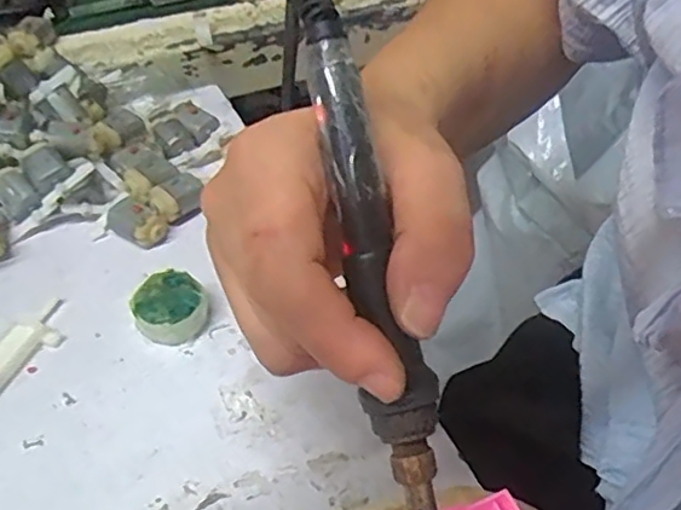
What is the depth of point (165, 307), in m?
0.316
